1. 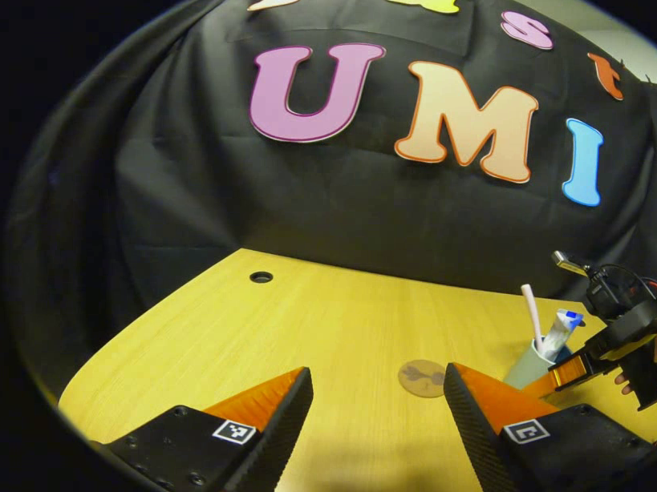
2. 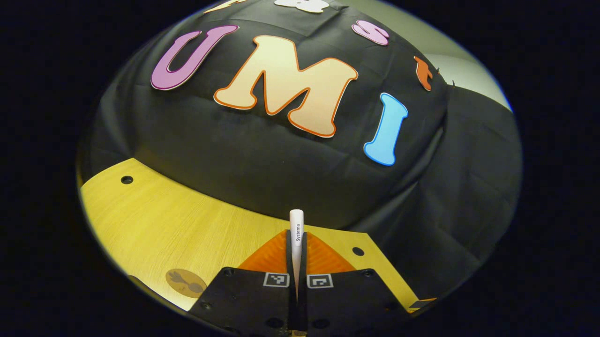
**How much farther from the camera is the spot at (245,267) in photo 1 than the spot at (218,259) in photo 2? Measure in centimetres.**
36.8 centimeters.

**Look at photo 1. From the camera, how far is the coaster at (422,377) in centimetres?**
31.5 centimeters.

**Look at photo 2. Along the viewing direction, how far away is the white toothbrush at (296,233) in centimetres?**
12.9 centimeters.

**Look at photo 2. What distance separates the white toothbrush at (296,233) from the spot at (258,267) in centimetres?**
5.9 centimeters.

